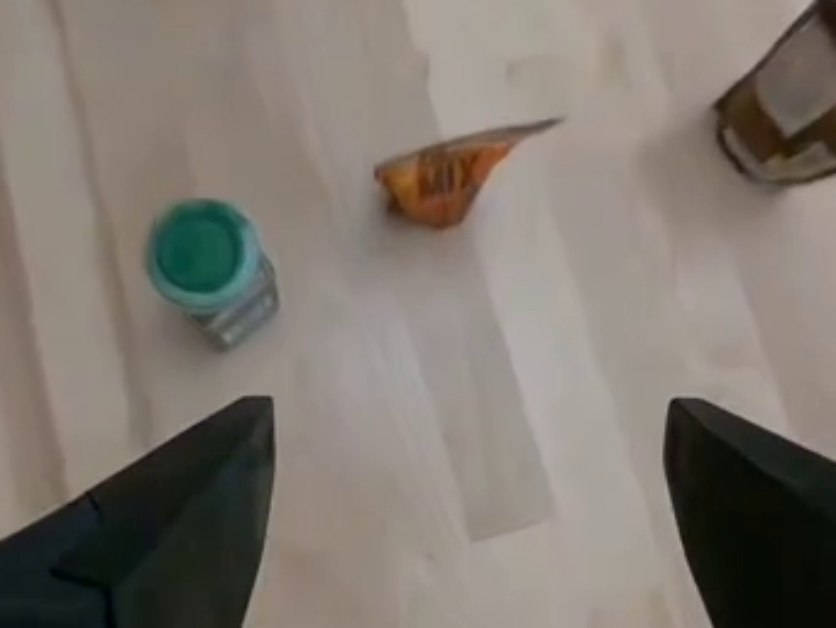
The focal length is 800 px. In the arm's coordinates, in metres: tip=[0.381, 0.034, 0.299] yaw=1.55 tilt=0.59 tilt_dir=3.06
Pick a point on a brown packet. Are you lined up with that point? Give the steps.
Brown packet: pixel (817, 113)
Going straight down, the gripper lands at: (390, 459)
Gap right in the image ~ 0.209 m
Gap up in the image ~ 0.168 m
Image right, in the arm's axes = (cos(yaw), sin(yaw)) = (cos(1.55), sin(1.55)) = (0.021, 1.000)
Image up, in the arm's axes = (-sin(yaw), cos(yaw)) = (-1.000, 0.021)
Move = gap right * image right + gap up * image up = 0.209 * (0.021, 1.000) + 0.168 * (-1.000, 0.021) = (-0.164, 0.213) m
New position = tip + move = (0.381, 0.034) + (-0.164, 0.213) = (0.217, 0.247) m
Length of the move = sqrt((-0.164)**2 + 0.213**2) = 0.269 m
Lined up (within 0.02 m)? 0.269 >= 0.02, so no
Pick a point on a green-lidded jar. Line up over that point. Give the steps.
Green-lidded jar: pixel (209, 265)
Going straight down, the gripper lands at: (390, 459)
Gap right in the image ~ -0.077 m
Gap up in the image ~ 0.073 m
Image right, in the arm's axes = (cos(yaw), sin(yaw)) = (cos(1.55), sin(1.55)) = (0.021, 1.000)
Image up, in the arm's axes = (-sin(yaw), cos(yaw)) = (-1.000, 0.021)
Move = gap right * image right + gap up * image up = -0.077 * (0.021, 1.000) + 0.073 * (-1.000, 0.021) = (-0.075, -0.075) m
New position = tip + move = (0.381, 0.034) + (-0.075, -0.075) = (0.306, -0.041) m
Length of the move = sqrt((-0.075)**2 + (-0.075)**2) = 0.106 m
Lined up before the move (within 0.02 m)? 0.106 >= 0.02, so no
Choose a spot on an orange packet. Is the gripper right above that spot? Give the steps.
Orange packet: pixel (431, 179)
Going straight down, the gripper lands at: (390, 459)
Gap right in the image ~ 0.016 m
Gap up in the image ~ 0.132 m
Image right, in the arm's axes = (cos(yaw), sin(yaw)) = (cos(1.55), sin(1.55)) = (0.021, 1.000)
Image up, in the arm's axes = (-sin(yaw), cos(yaw)) = (-1.000, 0.021)
Move = gap right * image right + gap up * image up = 0.016 * (0.021, 1.000) + 0.132 * (-1.000, 0.021) = (-0.132, 0.019) m
New position = tip + move = (0.381, 0.034) + (-0.132, 0.019) = (0.249, 0.053) m
Length of the move = sqrt((-0.132)**2 + 0.019**2) = 0.133 m
Lined up (within 0.02 m)? 0.133 >= 0.02, so no
